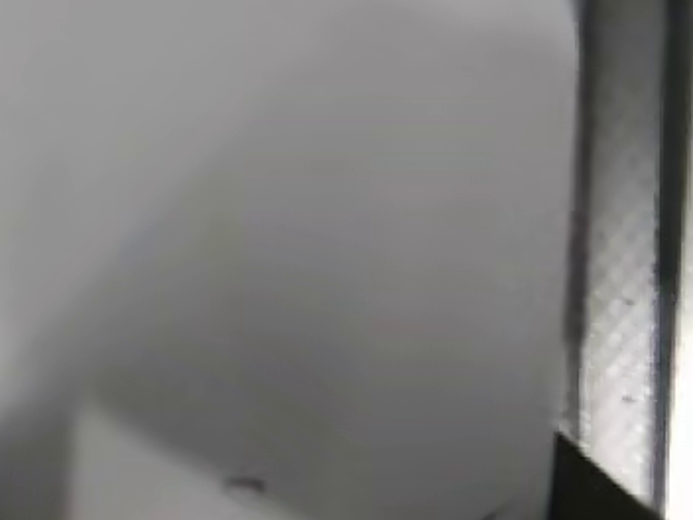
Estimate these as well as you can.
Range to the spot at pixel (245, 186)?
Somewhere near 3.6 in.

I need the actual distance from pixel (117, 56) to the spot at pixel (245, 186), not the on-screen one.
0.7 in

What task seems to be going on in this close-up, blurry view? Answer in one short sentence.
The camera seems to be working very close to a pale surface, but the exact task isn't clear.

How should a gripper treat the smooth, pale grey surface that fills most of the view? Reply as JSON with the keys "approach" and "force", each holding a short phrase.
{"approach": "move in slowly, since it looks very close", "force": "light contact only"}

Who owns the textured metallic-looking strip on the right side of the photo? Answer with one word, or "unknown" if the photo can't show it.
Unknown

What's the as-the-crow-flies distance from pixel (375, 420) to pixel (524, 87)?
Just about 1.4 in.

